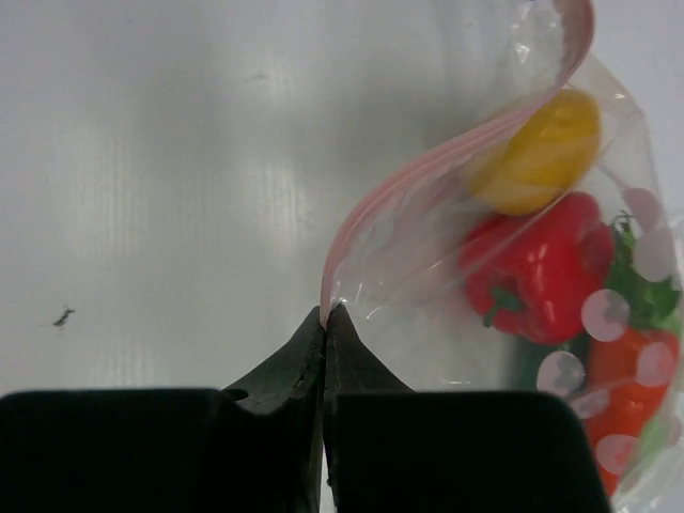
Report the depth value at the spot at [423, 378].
28.0 cm from the camera.

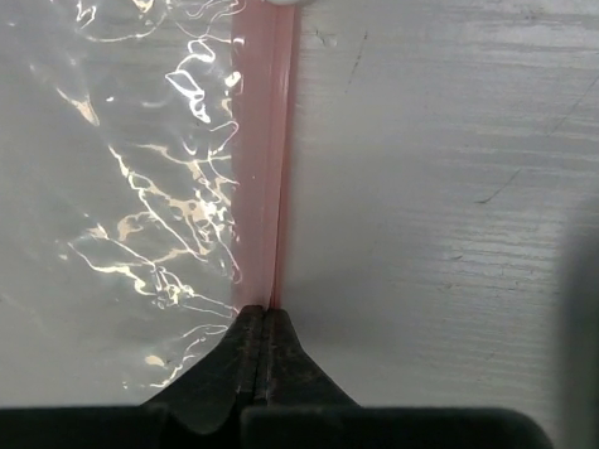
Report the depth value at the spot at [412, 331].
14.6 cm from the camera.

